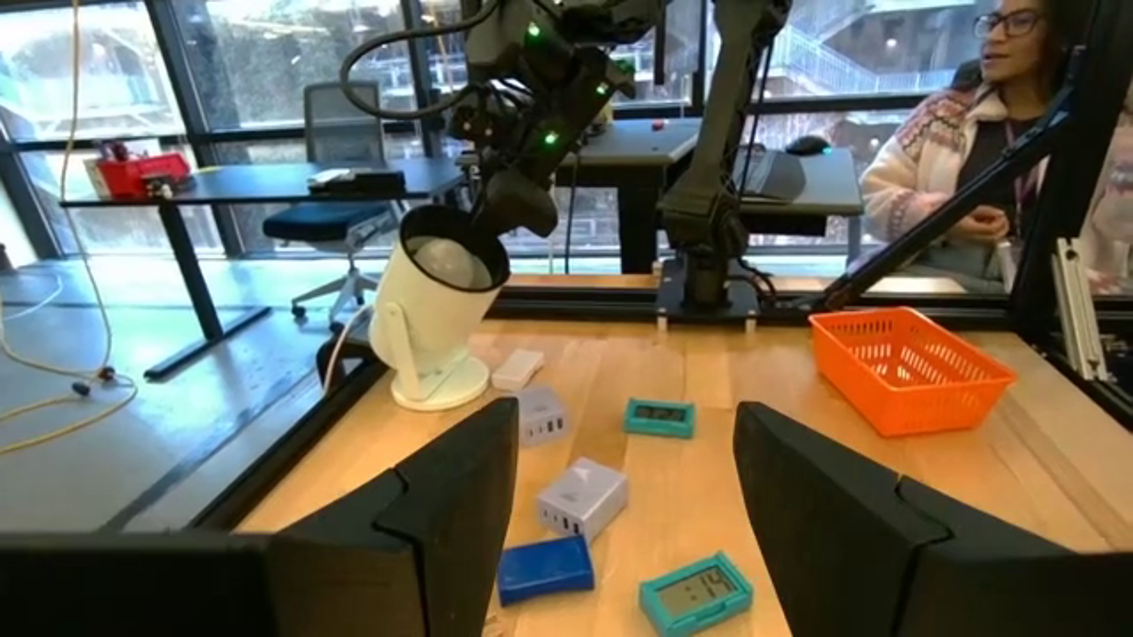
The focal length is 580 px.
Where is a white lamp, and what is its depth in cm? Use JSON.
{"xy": [439, 310], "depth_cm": 51.2}
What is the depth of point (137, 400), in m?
2.345
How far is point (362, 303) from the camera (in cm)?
306.8
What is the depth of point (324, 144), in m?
2.908
